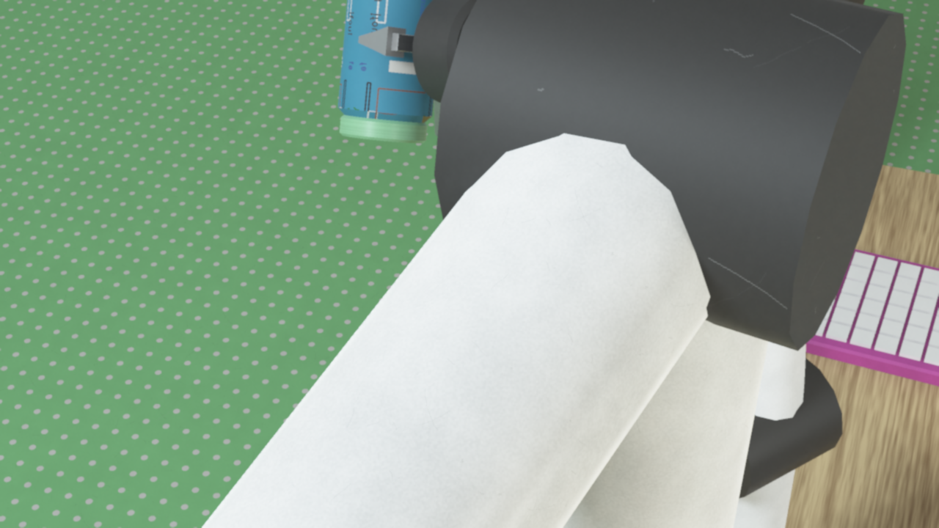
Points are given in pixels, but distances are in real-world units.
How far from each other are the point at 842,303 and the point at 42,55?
1967 mm

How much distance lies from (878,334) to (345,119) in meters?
0.45

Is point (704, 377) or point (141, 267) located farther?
point (141, 267)

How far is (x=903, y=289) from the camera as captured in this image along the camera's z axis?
122.8 cm

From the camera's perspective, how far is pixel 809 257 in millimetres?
386

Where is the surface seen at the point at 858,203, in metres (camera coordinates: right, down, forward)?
(0.111, -0.017, 0.432)

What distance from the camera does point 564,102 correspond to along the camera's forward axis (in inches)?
15.43

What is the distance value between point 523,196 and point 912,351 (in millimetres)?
857

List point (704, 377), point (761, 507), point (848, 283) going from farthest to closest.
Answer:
1. point (848, 283)
2. point (761, 507)
3. point (704, 377)

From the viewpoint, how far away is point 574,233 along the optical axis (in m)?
0.38

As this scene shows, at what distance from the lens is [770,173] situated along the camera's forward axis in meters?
0.37

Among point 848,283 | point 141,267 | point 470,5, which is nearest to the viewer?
point 470,5

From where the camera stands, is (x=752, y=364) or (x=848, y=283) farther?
(x=848, y=283)

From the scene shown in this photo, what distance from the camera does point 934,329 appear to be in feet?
3.91

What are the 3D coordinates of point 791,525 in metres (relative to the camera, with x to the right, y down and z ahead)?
(0.226, 0.183, 1.060)

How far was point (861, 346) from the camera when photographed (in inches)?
46.47

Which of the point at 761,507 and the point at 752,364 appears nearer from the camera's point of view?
the point at 752,364

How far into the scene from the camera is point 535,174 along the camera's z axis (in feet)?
1.27

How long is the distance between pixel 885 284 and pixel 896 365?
3.61 inches

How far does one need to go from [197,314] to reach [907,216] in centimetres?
119.9

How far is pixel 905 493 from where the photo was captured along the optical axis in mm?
1081

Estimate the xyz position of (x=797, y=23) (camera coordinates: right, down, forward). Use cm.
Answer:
(8.3, -6.1, 38.4)
